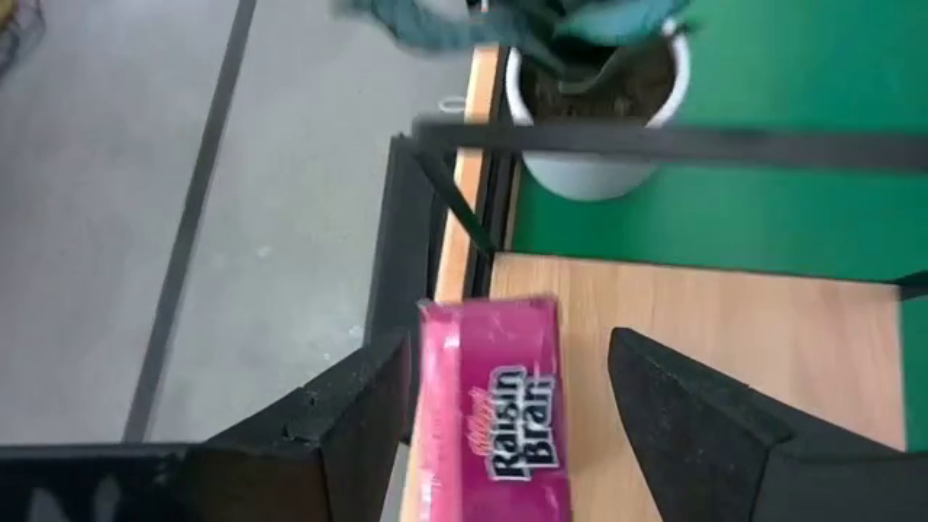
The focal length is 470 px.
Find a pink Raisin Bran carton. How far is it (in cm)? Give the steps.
Pixel: (493, 406)
Opposite edges: (416, 408), (563, 408)
Size in pixels = 563 − 416 = 147 px
True size ≈ 4.3 cm
Distance from the camera = focal length × true size ÷ size in pixels = 470 × 4.3 ÷ 147 = 13.7 cm
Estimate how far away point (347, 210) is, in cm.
129.7
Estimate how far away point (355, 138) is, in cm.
134.6
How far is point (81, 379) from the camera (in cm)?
136.9
